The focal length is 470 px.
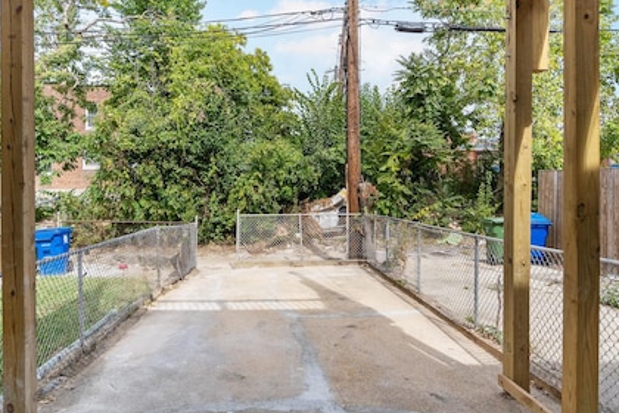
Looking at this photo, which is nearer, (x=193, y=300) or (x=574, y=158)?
(x=574, y=158)

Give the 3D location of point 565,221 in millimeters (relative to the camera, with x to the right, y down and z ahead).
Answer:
(1489, 84, 2900)

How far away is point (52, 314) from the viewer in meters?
5.37

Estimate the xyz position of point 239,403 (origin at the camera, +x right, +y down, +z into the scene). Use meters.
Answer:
(-0.50, 1.36, 3.31)

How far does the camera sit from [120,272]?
8.27 meters

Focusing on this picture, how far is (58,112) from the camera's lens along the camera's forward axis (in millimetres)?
13685

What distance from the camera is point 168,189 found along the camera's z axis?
11714 millimetres

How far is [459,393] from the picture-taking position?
3606 mm

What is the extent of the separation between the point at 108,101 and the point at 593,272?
13.7 meters

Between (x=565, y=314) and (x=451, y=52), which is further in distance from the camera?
(x=451, y=52)

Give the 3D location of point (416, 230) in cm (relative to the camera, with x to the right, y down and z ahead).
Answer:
(157, 35, 718)

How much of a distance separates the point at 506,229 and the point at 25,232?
3240 millimetres

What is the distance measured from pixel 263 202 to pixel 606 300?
7461 mm

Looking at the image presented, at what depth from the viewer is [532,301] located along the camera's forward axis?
21.8ft

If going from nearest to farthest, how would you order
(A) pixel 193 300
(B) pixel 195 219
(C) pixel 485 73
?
(A) pixel 193 300
(B) pixel 195 219
(C) pixel 485 73

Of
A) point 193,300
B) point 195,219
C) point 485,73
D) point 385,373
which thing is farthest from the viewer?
point 485,73

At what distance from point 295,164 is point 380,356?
27.4ft

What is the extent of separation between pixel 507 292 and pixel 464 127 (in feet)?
34.3

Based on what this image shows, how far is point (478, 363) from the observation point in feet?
14.0

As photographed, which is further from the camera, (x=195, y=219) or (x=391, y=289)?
(x=195, y=219)

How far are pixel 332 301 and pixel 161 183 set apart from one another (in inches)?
266

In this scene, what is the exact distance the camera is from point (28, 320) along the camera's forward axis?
100 inches

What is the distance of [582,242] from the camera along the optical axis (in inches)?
112
